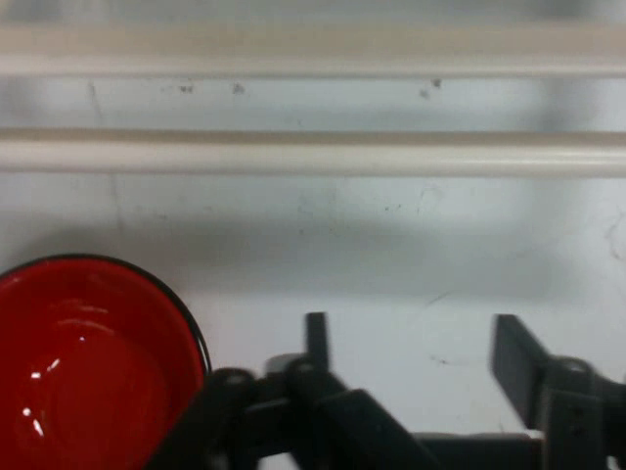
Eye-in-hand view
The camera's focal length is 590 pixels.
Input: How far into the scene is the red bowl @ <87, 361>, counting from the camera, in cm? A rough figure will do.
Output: 39
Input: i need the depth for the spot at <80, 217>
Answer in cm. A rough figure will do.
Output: 40
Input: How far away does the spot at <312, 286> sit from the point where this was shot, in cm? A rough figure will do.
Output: 40
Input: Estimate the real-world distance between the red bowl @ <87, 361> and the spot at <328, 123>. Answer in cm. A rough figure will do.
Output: 22
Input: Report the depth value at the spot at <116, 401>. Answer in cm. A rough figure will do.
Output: 38
